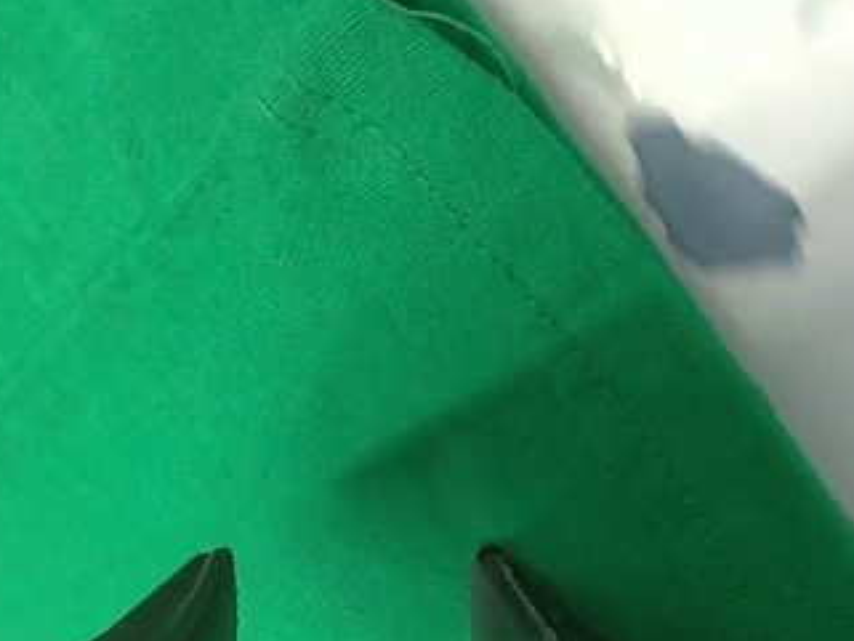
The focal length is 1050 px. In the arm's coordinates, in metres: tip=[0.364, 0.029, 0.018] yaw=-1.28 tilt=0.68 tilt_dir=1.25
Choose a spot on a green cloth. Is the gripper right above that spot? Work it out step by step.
Green cloth: at (19, 211)
Spot straight below the gripper: (388, 548)
Offset right in the picture ≈ -0.072 m
Offset up in the picture ≈ 0.039 m
Picture right, in the arm's axes = (cos(yaw), sin(yaw)) = (cos(-1.28), sin(-1.28)) = (0.287, -0.958)
Picture up, in the arm's axes = (-sin(yaw), cos(yaw)) = (0.958, 0.287)
Move = offset right · picture right + offset up · picture up = -0.072 · (0.287, -0.958) + 0.039 · (0.958, 0.287) = (0.017, 0.080) m
Goal = tip + move = (0.364, 0.029) + (0.017, 0.080) = (0.381, 0.109) m
Length of the move = √(0.017² + 0.080²) = 0.082 m
Lined up (within 0.02 m)? 0.082 ≥ 0.02, so no
